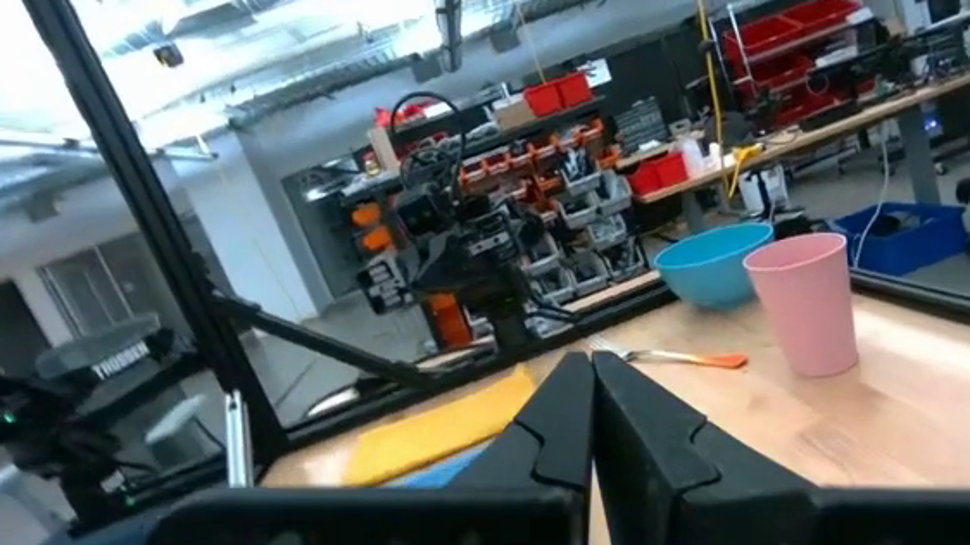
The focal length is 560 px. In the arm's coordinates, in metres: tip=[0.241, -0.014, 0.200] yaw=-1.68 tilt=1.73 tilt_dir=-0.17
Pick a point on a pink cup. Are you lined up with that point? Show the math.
Pink cup: pixel (796, 268)
Spot straight below the gripper: below the image
Error right in the image ≈ 0.173 m
Error up in the image ≈ 0.328 m
Image right, in the arm's axes = (cos(yaw), sin(yaw)) = (cos(-1.68), sin(-1.68)) = (-0.109, -0.994)
Image up, in the arm's axes = (-sin(yaw), cos(yaw)) = (0.994, -0.109)
Move = error right * image right + error up * image up = 0.173 * (-0.109, -0.994) + 0.328 * (0.994, -0.109) = (0.307, -0.208) m
Target = tip + move = (0.241, -0.014) + (0.307, -0.208) = (0.548, -0.222) m
Length of the move = sqrt(0.307^2 + (-0.208)^2) = 0.371 m
Lined up (within 0.02 m)? 0.371 >= 0.02, so no
